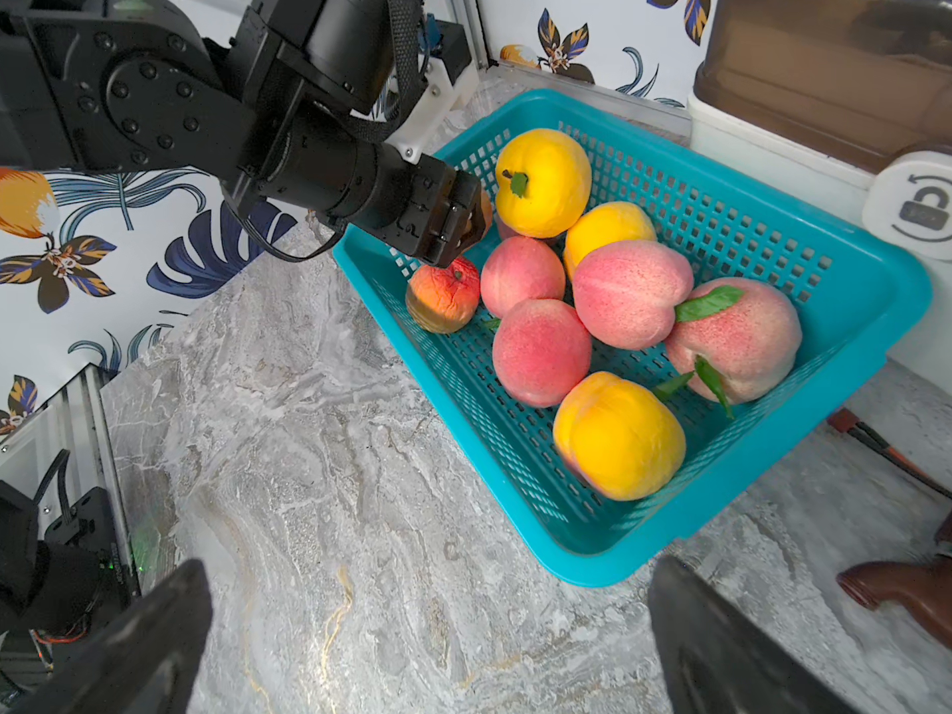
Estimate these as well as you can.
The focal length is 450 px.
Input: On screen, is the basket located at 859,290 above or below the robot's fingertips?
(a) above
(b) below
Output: a
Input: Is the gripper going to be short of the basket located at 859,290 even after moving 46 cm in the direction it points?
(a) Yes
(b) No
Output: b
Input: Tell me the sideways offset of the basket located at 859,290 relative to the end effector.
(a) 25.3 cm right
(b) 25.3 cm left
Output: a
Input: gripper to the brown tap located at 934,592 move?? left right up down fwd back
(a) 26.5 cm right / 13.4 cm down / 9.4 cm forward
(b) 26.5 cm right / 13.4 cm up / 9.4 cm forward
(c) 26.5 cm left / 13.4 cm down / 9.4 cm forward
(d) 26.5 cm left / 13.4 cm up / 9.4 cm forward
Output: a
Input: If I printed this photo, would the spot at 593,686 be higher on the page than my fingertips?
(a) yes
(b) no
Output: b
